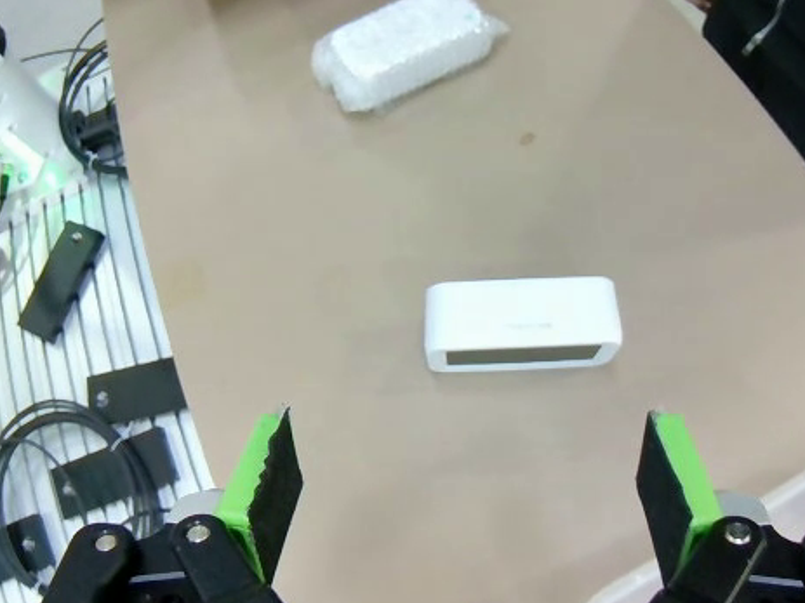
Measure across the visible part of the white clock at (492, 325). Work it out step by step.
True span ≈ 13.2 cm
Endpoints: (424, 328), (619, 321)
Apparent span = √((619 − 424)² + (328 − 321)²) = 195 px
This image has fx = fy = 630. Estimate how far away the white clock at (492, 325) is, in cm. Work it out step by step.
Depth = focal length × true span / apparent span = 630 × 13.2 / 195 = 42.6 cm
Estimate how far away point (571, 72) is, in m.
0.595
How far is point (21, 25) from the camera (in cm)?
194.0
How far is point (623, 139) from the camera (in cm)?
55.9
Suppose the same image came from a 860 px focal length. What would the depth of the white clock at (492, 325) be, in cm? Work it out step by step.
Depth = focal length × true span / apparent span = 860 × 13.2 / 195 = 58.2 cm
